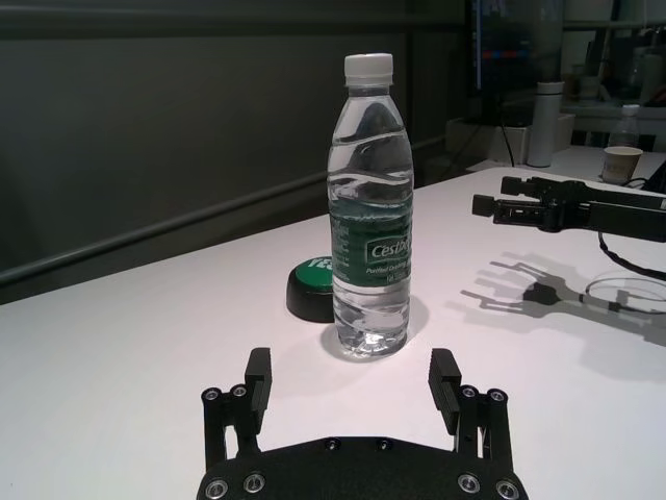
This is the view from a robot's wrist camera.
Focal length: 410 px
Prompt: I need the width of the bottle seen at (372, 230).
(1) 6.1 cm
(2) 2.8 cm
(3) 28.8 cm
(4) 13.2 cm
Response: 1

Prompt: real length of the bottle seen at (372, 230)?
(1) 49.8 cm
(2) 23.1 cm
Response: 2

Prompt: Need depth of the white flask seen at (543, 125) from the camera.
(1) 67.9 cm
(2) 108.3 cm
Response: 2

